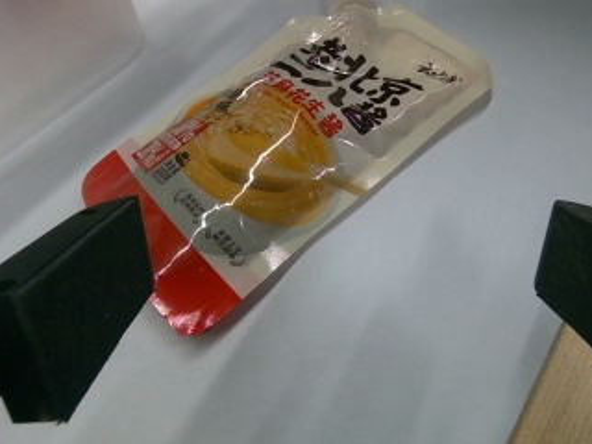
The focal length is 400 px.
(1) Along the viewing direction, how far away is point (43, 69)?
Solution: About 18.0 centimeters
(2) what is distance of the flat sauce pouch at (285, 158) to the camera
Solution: About 14.8 centimeters
